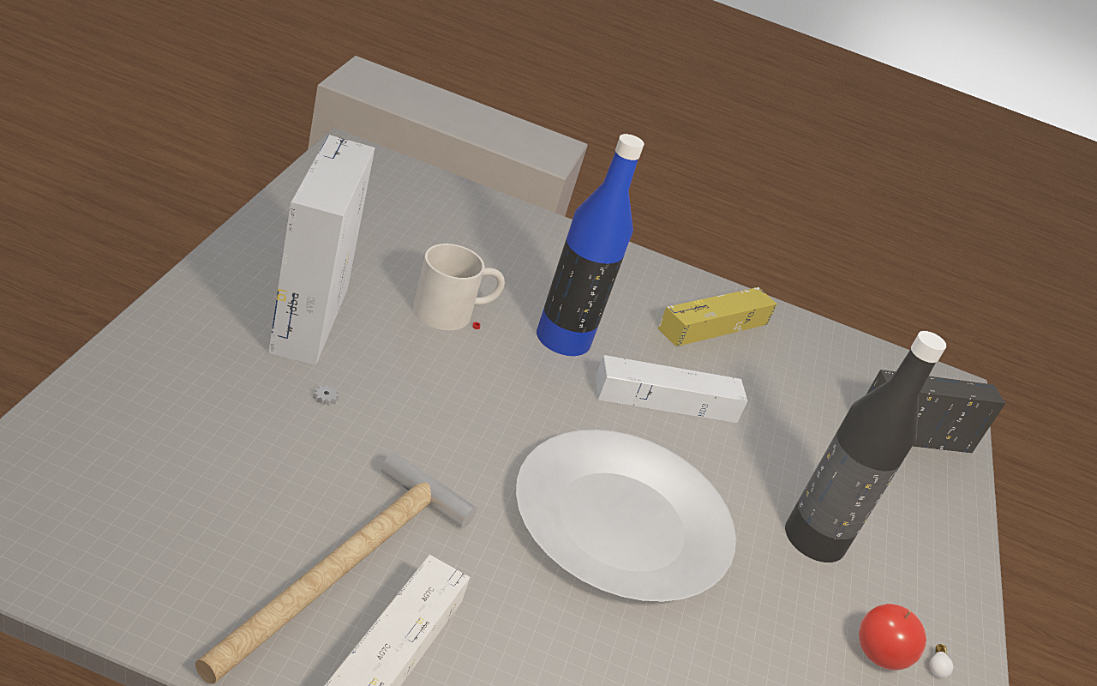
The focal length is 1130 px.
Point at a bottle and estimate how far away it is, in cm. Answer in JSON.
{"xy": [862, 459], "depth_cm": 121.3}
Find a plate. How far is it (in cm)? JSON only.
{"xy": [626, 515], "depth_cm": 127.3}
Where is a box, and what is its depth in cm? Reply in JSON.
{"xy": [716, 316], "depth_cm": 157.8}
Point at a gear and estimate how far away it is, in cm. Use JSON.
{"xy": [326, 395], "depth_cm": 129.2}
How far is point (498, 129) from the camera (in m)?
2.61
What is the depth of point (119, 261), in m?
2.77
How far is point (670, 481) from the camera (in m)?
1.33
